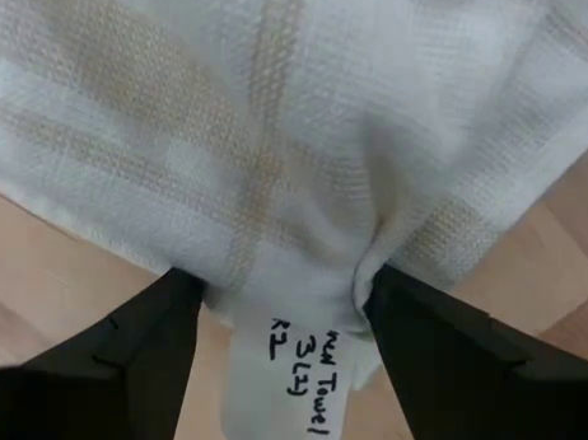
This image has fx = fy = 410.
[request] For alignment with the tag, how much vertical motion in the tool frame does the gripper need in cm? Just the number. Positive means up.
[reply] -2.2
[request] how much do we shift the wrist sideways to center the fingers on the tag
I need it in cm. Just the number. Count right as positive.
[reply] 0.2
